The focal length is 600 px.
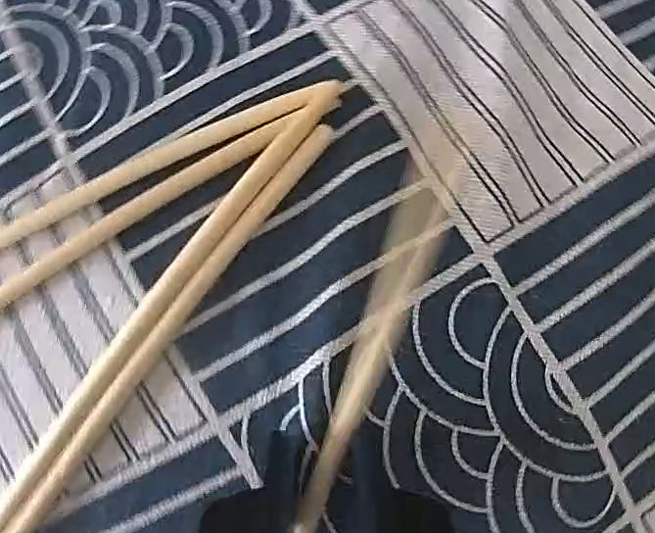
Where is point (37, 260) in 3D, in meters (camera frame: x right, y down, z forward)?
(-0.069, -0.002, 0.133)

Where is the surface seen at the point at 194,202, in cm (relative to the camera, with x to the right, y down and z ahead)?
(-3.0, -1.5, 13.6)

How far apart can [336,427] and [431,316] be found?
0.104 ft

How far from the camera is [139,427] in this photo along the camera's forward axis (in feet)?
0.407

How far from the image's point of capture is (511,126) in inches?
5.57

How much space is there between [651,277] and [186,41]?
0.432ft

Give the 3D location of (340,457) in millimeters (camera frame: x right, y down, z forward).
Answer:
(3, 40, 123)

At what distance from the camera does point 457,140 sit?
0.140 m

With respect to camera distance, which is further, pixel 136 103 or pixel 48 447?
pixel 136 103

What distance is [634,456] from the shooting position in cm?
12.3

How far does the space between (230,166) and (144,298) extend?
3.6 cm

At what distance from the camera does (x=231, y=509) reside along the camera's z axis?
90 millimetres

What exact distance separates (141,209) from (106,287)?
20 mm

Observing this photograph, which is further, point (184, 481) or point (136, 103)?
point (136, 103)

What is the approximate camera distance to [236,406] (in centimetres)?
12.6

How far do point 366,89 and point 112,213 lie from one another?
68 millimetres

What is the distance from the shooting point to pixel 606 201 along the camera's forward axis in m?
0.137

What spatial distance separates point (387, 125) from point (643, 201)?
0.068 meters

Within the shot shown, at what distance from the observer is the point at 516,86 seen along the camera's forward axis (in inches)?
5.68

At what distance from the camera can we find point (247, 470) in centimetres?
12.3
